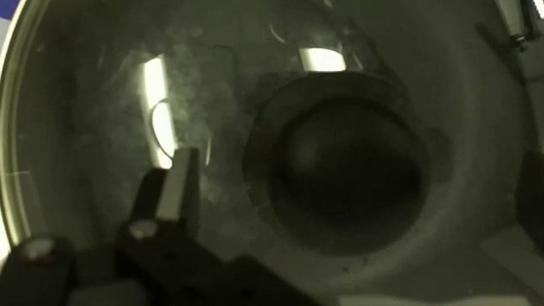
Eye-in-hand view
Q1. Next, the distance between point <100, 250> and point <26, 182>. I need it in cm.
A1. It's about 14.0 centimeters.

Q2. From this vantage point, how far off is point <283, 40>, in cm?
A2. 30.3 centimeters or so.

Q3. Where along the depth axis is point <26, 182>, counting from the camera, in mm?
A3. It's about 240 millimeters away.

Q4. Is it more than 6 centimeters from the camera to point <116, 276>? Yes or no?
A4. yes

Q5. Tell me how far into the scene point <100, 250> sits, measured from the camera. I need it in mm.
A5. I'd say 117 millimeters.

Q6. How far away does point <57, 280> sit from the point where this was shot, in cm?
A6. It's about 10.0 centimeters away.

